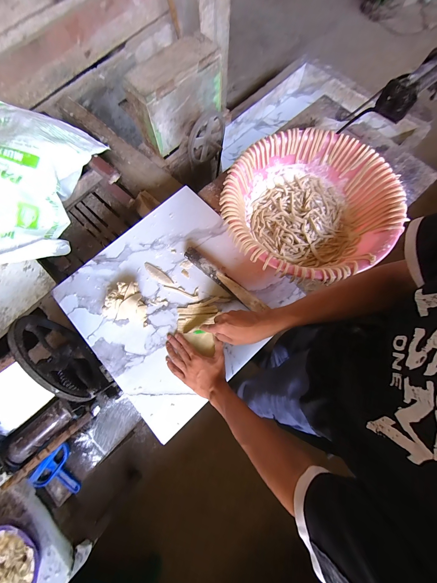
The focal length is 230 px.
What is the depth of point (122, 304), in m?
0.565
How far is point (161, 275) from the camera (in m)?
0.615
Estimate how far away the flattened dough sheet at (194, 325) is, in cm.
58.1
